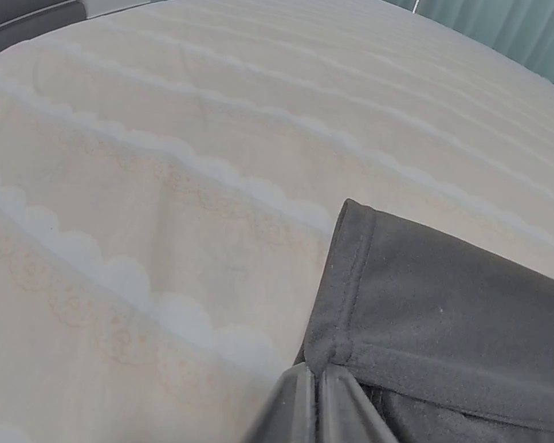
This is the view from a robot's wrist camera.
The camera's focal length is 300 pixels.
Input: Find the distance between the spot at pixel (281, 79) and the camera. (Unit: millimetres) A rough figure will do. Number only.
Output: 268
Input: What distance separates the spot at pixel (99, 148) from the camera (millimetres)? A rough figure will do. Number only.
Output: 170
Input: What is the distance between the spot at pixel (460, 201) and the spot at pixel (262, 170), measured point to point (millimetres)? A rough figure will do. Number only.
Output: 143
Input: depth from camera for the spot at pixel (281, 253)
(Unit: millimetres) A rough figure will do. Number only.
Output: 142
